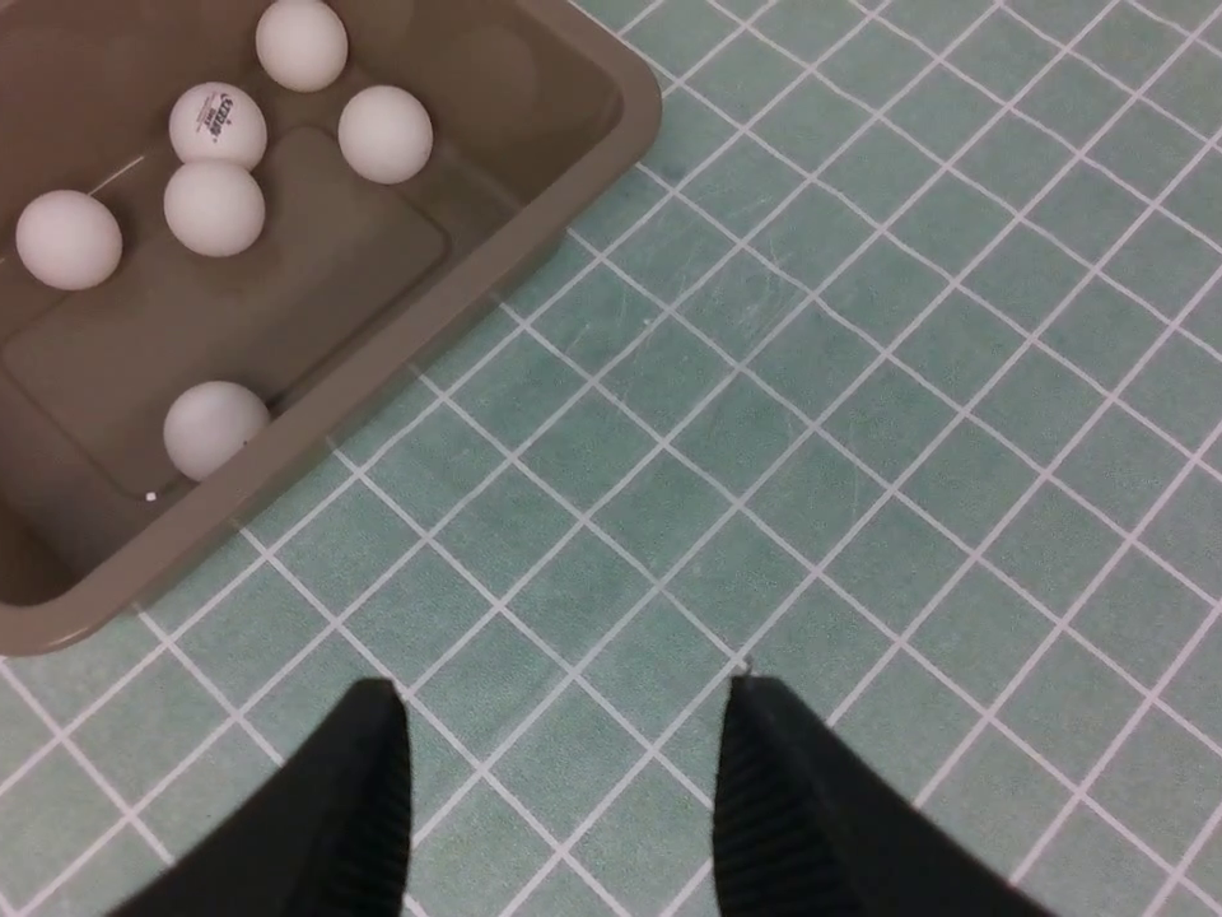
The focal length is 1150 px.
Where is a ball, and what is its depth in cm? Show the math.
Position in the image: (70, 240)
Edge pixels: (28, 269), (109, 211)
Span in the image = √((109 − 28)² + (269 − 211)²) = 100 px
Actual span ≈ 3.8 cm
Distance = focal length × actual span ÷ span in the image = 1150 × 3.8 ÷ 100 = 43.7 cm
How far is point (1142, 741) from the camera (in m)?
0.415
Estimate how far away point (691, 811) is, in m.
0.402
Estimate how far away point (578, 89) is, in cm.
43.2
